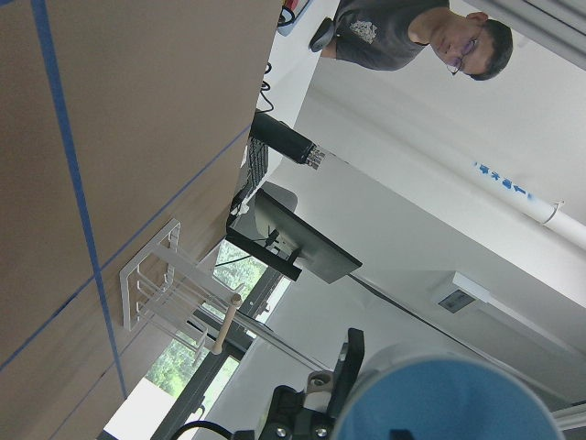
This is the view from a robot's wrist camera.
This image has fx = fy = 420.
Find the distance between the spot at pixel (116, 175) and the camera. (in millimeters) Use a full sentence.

The spot at pixel (116, 175) appears at a camera distance of 473 mm.

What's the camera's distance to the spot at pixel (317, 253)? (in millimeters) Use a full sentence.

The camera sees the spot at pixel (317, 253) at a depth of 1162 mm.

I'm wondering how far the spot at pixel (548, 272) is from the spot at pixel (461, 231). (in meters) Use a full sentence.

The real-world distance between the spot at pixel (461, 231) and the spot at pixel (548, 272) is approximately 0.546 m.

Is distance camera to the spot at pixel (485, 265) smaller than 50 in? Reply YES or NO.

NO

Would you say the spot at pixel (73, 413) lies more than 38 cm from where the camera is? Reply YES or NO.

YES

